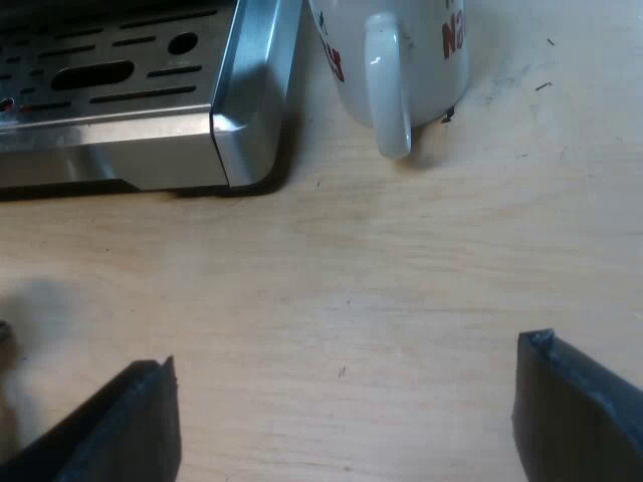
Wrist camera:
Q: how much deeper in the frame is point (501, 85) than point (474, 388)
I need it in millimeters. Tell me briefly.
A: Around 88 mm deeper.
Q: how much deeper in the frame is point (319, 161) than point (443, 290)
I need it in millimeters. Tell me briefly.
A: Around 64 mm deeper.
Q: how much deeper in the frame is point (305, 157) than the white mug at (402, 55)
I need it in millimeters. Tell me briefly.
A: Around 58 mm deeper.
